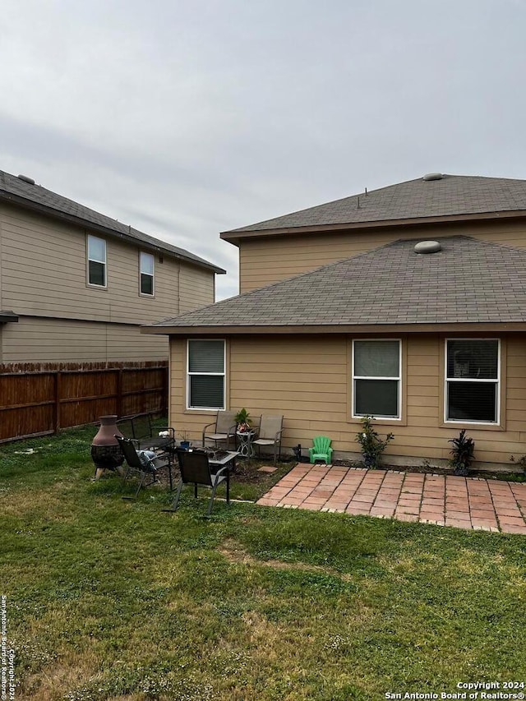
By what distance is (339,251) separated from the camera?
1121 cm

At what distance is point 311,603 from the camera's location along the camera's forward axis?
3502 mm

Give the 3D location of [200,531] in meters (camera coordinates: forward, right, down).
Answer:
(4.95, -0.70, 2.00)

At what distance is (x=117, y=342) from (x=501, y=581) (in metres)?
12.9

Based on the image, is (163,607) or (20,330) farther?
(20,330)

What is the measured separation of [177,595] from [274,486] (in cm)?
328

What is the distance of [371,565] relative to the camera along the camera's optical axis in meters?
4.15

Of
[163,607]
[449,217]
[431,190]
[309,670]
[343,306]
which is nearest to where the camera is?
[309,670]

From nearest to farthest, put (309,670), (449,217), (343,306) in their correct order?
(309,670) < (343,306) < (449,217)

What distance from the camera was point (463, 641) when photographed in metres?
2.99

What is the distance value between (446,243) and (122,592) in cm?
968

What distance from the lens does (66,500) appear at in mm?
6043

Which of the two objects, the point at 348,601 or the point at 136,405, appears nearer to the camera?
the point at 348,601

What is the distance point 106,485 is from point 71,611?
341cm

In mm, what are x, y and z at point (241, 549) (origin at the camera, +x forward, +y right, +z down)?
(4539, -221, 2018)

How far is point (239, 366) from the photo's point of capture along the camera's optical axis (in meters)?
8.91

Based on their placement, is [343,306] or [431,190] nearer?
[343,306]

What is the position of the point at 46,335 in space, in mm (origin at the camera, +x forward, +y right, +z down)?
(11734, -5679, -388)

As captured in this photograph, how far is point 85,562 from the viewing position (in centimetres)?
419

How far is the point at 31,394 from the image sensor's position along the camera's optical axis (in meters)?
10.2

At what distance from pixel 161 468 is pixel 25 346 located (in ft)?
19.9

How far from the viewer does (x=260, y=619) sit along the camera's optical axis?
129 inches

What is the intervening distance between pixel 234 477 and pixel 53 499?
267 centimetres
